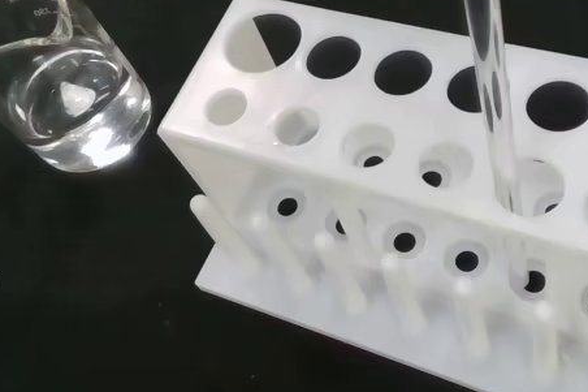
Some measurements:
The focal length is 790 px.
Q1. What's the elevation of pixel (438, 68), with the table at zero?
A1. 8.8 cm

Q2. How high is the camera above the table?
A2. 32.2 cm

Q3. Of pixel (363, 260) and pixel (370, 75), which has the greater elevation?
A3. Pixel (370, 75)

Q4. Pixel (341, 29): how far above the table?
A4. 8.7 cm

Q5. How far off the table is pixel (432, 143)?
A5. 8.7 cm

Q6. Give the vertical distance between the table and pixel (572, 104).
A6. 7.8 cm

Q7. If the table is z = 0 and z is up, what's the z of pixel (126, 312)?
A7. 0.0 cm

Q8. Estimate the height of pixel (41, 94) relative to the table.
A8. 5.6 cm

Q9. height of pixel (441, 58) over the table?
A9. 8.7 cm

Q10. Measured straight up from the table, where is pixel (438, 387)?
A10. 0.0 cm

